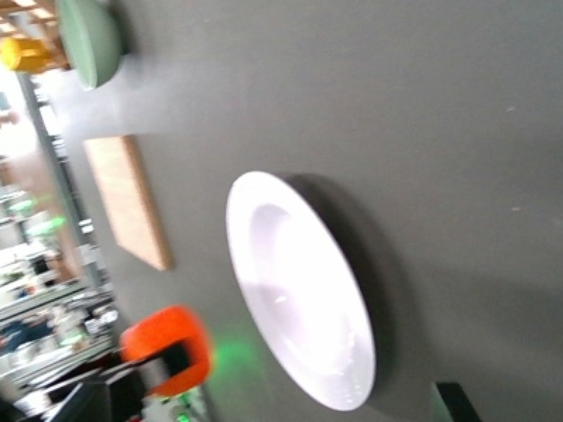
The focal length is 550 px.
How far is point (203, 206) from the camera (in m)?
0.690
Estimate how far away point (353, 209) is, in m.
0.409
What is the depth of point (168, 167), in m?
0.762
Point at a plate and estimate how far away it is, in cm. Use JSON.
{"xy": [294, 273], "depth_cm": 50.9}
